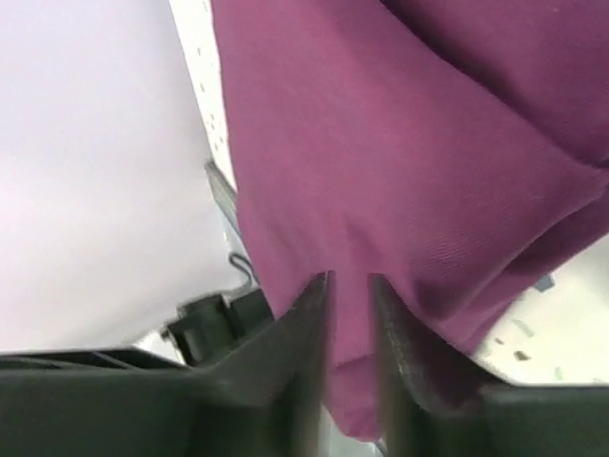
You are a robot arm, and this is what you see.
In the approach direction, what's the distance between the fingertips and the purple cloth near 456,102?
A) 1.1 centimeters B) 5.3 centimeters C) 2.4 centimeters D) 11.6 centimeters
A) 1.1 centimeters
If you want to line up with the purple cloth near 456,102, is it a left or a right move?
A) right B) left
A) right
